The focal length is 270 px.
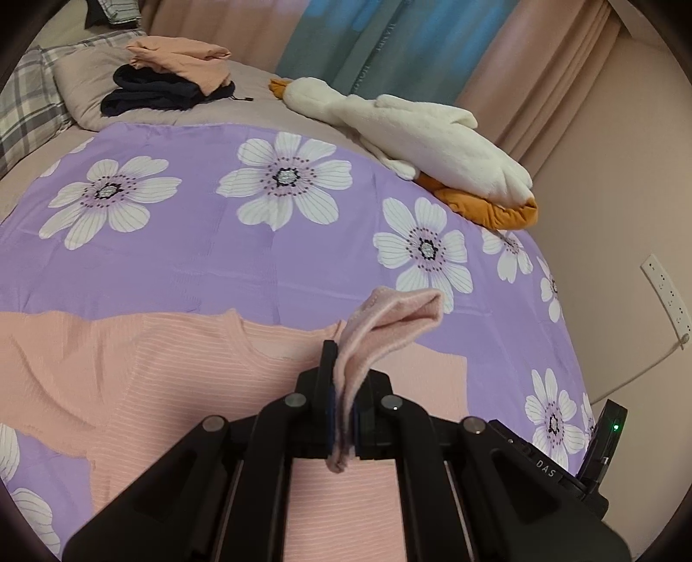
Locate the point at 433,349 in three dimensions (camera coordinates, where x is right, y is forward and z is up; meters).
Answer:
(0.126, 0.363, -0.096)

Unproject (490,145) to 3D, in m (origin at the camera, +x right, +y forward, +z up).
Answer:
(0.351, 0.518, 0.337)

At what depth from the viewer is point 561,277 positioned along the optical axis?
3.323 ft

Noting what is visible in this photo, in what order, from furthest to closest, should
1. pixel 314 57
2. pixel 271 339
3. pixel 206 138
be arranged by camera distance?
pixel 314 57 → pixel 206 138 → pixel 271 339

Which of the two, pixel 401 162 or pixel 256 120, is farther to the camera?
pixel 401 162

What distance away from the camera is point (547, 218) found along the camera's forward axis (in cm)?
115.1

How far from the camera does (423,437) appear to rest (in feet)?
0.198

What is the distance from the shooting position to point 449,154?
0.509 meters

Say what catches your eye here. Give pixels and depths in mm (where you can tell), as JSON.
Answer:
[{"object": "purple bedspread", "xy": [268, 260], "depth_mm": 340}, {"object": "plaid pillow", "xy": [26, 104]}, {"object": "white plush goose", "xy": [433, 134], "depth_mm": 493}, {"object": "curtain", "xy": [381, 43]}]

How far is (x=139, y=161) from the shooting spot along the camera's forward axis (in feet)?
1.136

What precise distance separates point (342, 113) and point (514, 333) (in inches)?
27.03

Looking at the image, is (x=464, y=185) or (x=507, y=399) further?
(x=464, y=185)

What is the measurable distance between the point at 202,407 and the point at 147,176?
39.6 centimetres

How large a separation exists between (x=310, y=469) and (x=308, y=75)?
1306mm

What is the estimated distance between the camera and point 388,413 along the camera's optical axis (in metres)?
0.074

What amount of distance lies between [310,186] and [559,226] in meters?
1.365

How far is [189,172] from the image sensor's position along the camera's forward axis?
383mm

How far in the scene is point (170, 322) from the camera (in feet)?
0.730
